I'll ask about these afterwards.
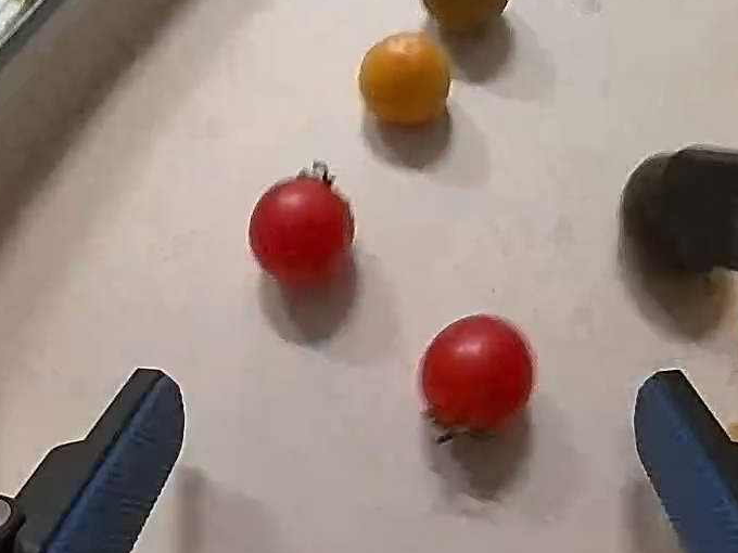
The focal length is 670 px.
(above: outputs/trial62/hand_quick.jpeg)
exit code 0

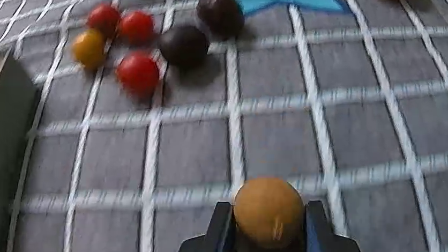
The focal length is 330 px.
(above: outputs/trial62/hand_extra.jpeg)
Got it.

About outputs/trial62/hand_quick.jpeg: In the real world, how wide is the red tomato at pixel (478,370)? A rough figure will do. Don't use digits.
Two centimetres
